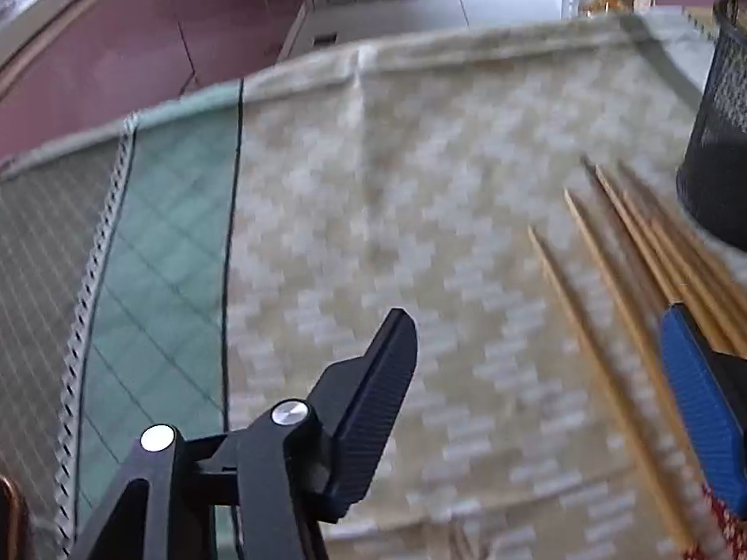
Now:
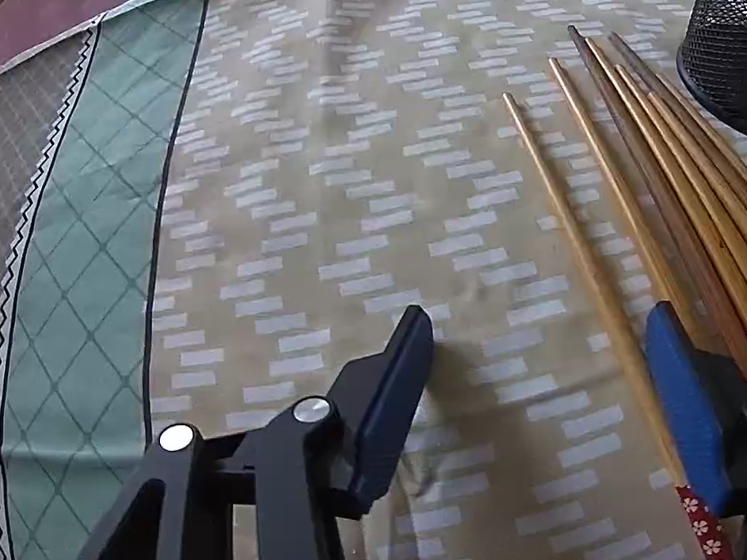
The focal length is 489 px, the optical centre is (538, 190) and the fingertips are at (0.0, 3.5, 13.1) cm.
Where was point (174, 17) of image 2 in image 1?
[210, 132]
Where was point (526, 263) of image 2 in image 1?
[553, 381]
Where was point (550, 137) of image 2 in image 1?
[569, 267]
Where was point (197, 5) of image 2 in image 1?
[232, 122]
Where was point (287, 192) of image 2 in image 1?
[344, 320]
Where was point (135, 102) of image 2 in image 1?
[183, 219]
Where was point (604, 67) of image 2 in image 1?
[611, 197]
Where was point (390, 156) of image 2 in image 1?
[432, 288]
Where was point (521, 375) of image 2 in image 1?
[554, 472]
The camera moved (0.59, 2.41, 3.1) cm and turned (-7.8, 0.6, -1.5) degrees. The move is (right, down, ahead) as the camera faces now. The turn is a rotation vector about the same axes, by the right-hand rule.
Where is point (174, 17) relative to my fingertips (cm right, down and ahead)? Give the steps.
Same point in image 1: (210, 132)
Lens distortion: too large to triangulate
Estimated depth ≈ 20.4 cm
Right of the camera ≈ -20.3 cm
Down from the camera ≈ -9.6 cm
Offset = (right, down, depth) − fingertips = (-20.3, -9.6, 20.4) − (0.0, 3.5, 13.1) = (-20.3, -13.1, 7.3) cm
Between the fingers? no
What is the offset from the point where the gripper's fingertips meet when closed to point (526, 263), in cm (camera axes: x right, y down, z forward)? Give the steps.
Same point in image 1: (553, 381)
Lens distortion: too large to triangulate
Estimated depth ≈ 14.1 cm
Right of the camera = (x − centre x) × depth / focal length = (526 − 538) × 14.1 / 489 = -0.3 cm
Down from the camera = (y − centre y) × depth / focal length = (263 − 190) × 14.1 / 489 = 2.1 cm
Offset = (right, down, depth) − fingertips = (-0.3, 2.1, 14.1) − (0.0, 3.5, 13.1) = (-0.3, -1.4, 1.0) cm
Between the fingers? maybe
